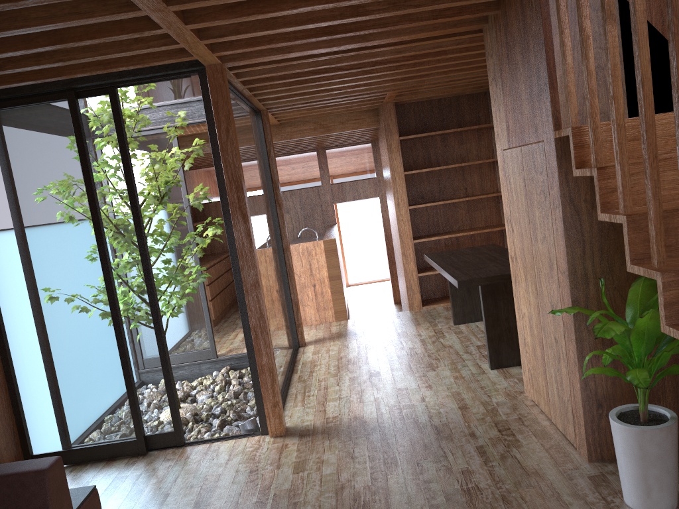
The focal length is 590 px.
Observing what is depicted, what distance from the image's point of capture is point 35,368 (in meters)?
3.66

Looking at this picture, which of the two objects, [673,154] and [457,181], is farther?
[457,181]

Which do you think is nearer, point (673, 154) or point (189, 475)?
point (673, 154)

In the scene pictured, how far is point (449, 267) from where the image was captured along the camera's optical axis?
4754mm

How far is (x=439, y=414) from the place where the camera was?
3.67m

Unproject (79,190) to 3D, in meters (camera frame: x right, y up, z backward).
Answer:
(-1.62, 0.40, -3.53)

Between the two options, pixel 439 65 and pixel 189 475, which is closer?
pixel 189 475

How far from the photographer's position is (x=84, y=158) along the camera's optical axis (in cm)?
349

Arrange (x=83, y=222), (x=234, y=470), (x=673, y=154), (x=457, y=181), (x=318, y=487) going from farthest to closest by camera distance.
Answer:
(x=457, y=181) → (x=83, y=222) → (x=234, y=470) → (x=318, y=487) → (x=673, y=154)

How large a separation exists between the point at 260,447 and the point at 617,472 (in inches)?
78.3

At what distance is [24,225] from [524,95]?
2.97 meters

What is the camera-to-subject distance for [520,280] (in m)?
3.54

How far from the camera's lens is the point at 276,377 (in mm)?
3682

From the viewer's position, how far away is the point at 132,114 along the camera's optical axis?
4.45m

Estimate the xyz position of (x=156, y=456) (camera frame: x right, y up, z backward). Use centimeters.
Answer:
(-121, -124, -368)

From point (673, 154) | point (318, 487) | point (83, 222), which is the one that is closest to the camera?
point (673, 154)

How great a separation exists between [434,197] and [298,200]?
2738 mm

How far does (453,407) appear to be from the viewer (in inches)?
148

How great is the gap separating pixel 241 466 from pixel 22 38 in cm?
244

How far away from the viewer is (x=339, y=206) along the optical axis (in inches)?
439

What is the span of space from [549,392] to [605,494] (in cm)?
78

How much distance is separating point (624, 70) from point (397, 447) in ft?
8.96

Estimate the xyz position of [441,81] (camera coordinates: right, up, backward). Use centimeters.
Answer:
(86, 165, -550)
